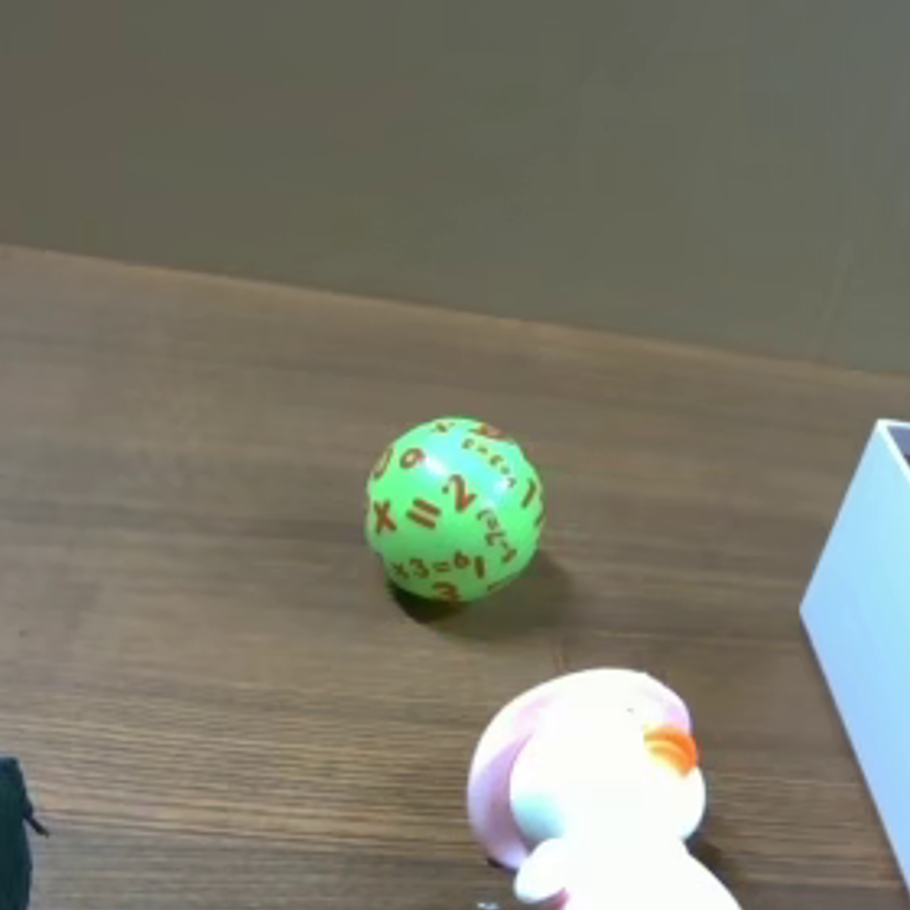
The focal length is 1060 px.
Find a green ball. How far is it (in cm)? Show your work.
Pixel: (453, 511)
Edges: (455, 417), (455, 602)
Size in pixels = 602 - 417 = 185 px
Physical size ≈ 6.4 cm
Distance from the camera = focal length * physical size / size in pixels = 1060 * 6.4 / 185 = 36.7 cm
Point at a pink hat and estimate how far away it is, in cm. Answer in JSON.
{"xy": [505, 745], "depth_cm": 28.5}
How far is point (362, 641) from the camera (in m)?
0.36
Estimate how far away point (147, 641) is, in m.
0.34
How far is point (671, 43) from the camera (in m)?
0.55
